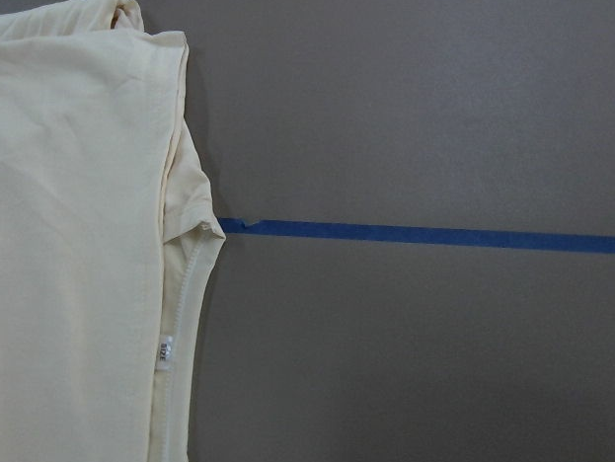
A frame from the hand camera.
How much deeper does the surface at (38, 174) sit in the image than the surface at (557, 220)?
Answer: It's 2.1 in farther away.
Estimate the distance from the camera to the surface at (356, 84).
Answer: It's roughly 12.3 in from the lens.
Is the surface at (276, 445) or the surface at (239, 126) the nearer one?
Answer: The surface at (276, 445) is in front.
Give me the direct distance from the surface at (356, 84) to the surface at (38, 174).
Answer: I'd say 9.0 in.
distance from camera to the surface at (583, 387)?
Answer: Its depth is about 9.3 in.
